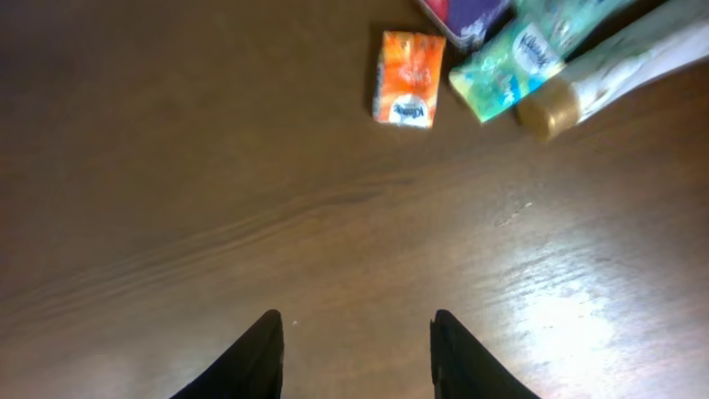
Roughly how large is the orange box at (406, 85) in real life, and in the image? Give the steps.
Real size ~ 7.8 cm
Edge pixels: (401, 124), (414, 33)
Size in the image = sqrt((414 - 401)**2 + (124 - 33)**2) = 92 px
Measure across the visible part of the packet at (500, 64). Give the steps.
Real size ~ 5.1 cm
Edge pixels: (486, 46), (524, 95)
Size in the image = sqrt((524 - 486)**2 + (95 - 46)**2) = 62 px
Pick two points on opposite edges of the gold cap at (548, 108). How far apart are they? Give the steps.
Real size ~ 3.9 cm
Edge pixels: (536, 91), (564, 129)
Size in the image = sqrt((564 - 536)**2 + (129 - 91)**2) = 47 px
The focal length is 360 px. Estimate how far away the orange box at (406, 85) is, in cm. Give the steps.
Distance from the camera = focal length * real size / size in the image = 360 * 7.8 / 92 = 30.5 cm
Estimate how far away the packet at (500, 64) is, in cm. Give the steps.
Distance from the camera = focal length * real size / size in the image = 360 * 5.1 / 62 = 29.6 cm
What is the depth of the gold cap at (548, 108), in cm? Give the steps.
Distance from the camera = focal length * real size / size in the image = 360 * 3.9 / 47 = 29.9 cm
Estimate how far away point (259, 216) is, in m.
0.378
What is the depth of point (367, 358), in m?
0.396
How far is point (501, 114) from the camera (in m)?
0.341
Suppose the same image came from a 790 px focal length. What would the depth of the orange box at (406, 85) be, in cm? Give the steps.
Distance from the camera = focal length * real size / size in the image = 790 * 7.8 / 92 = 67.0 cm
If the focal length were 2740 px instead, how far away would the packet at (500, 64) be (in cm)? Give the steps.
Distance from the camera = focal length * real size / size in the image = 2740 * 5.1 / 62 = 225.4 cm
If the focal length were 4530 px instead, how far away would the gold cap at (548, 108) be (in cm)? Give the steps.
Distance from the camera = focal length * real size / size in the image = 4530 * 3.9 / 47 = 375.9 cm
